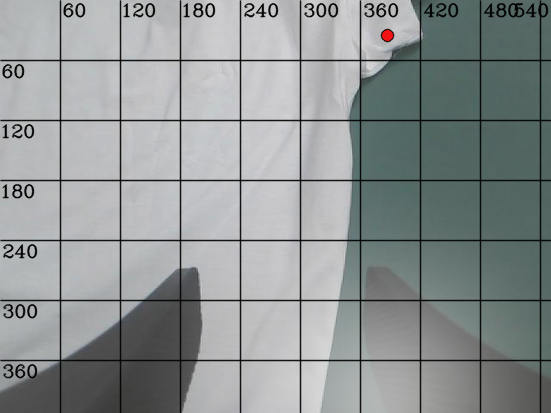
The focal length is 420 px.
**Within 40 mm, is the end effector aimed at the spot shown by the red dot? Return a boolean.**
False

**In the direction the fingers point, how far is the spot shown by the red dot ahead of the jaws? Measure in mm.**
240 mm

